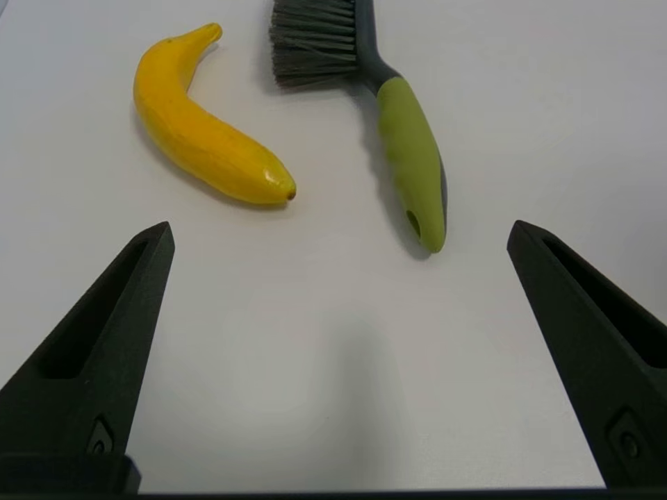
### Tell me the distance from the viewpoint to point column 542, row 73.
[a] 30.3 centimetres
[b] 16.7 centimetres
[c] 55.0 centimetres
[a]

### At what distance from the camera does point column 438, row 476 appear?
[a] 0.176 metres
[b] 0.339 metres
[a]

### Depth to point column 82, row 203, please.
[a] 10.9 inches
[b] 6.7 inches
[a]

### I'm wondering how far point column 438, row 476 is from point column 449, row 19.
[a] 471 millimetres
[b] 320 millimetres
[b]

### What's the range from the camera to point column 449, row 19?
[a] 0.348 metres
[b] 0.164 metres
[a]

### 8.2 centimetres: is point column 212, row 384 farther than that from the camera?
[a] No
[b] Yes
[b]

